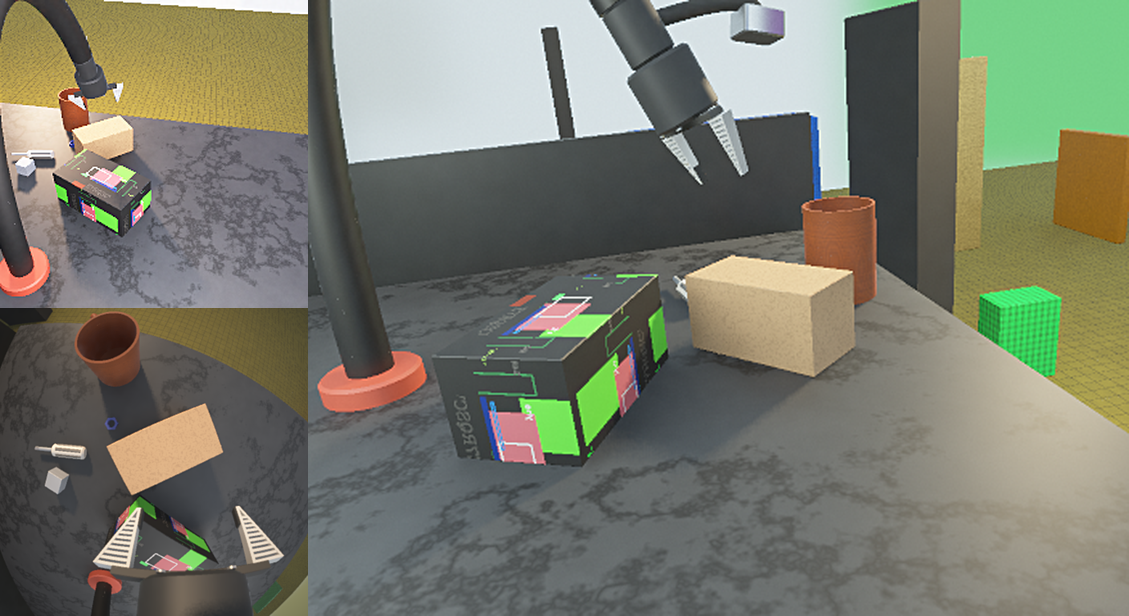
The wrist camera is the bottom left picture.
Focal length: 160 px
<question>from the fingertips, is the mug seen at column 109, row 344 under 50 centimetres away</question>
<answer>yes</answer>
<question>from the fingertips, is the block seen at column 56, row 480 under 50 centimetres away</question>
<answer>yes</answer>
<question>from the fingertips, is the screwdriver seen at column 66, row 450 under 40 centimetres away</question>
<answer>yes</answer>
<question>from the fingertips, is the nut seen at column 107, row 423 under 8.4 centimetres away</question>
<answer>no</answer>
